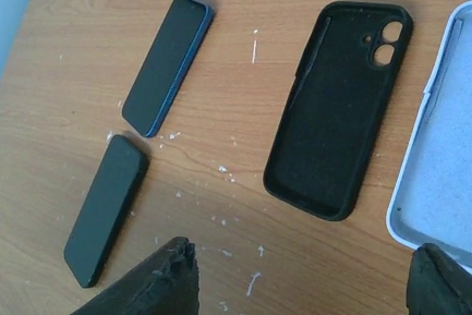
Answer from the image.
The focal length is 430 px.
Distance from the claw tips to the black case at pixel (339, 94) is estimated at twenty-one centimetres.
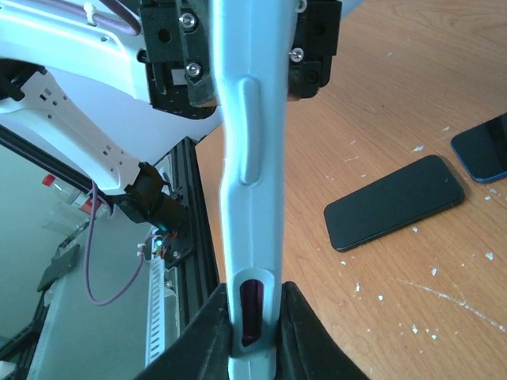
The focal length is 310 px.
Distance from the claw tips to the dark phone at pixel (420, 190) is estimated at thirty centimetres.
